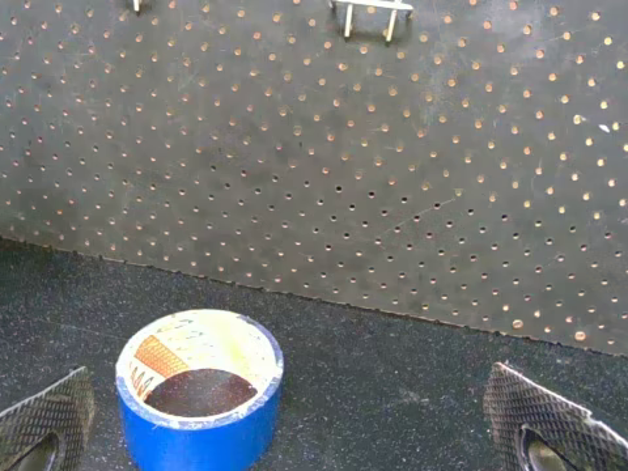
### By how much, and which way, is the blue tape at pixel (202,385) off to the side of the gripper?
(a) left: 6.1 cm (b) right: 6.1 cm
a

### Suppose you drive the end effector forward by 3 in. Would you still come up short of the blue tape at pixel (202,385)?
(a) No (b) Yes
b

